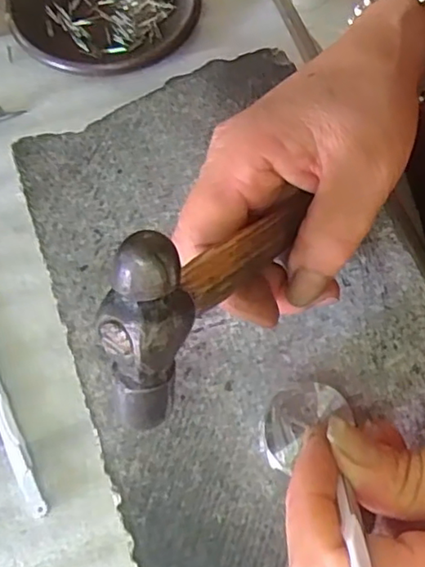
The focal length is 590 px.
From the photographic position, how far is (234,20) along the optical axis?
376mm

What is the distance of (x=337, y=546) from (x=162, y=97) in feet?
0.72

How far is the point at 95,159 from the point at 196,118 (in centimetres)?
5.2

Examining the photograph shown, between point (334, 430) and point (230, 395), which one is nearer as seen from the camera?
point (334, 430)

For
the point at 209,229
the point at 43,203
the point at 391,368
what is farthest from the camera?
the point at 43,203

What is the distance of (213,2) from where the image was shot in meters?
0.39

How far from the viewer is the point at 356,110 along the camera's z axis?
0.655ft

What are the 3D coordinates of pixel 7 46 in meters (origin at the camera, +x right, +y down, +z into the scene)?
(-0.124, -0.147, 0.378)

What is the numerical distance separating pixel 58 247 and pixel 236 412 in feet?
0.34

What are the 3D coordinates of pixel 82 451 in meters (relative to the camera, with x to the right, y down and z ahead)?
(-0.057, 0.075, 0.293)

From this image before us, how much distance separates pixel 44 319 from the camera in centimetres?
31.8

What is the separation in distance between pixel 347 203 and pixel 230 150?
0.04 m

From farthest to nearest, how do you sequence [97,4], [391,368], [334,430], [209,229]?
[97,4]
[391,368]
[209,229]
[334,430]

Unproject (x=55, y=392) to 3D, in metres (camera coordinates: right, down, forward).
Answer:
(-0.072, 0.050, 0.304)

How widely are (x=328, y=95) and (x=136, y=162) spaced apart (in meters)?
0.11

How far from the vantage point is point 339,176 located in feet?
0.66

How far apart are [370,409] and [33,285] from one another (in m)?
0.18

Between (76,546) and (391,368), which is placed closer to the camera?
(391,368)

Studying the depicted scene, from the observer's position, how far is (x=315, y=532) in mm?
161

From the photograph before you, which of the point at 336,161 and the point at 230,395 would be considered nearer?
the point at 336,161

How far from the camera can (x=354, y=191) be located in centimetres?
20.0

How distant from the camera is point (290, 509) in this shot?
0.17 m

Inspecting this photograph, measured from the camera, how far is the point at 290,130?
0.20 meters
